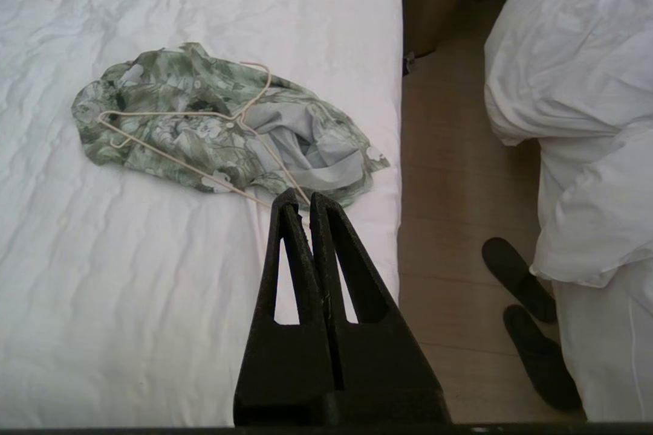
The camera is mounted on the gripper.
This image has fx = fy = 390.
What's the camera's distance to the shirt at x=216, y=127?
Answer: 24.3 inches
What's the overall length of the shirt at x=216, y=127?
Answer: 21.0 inches
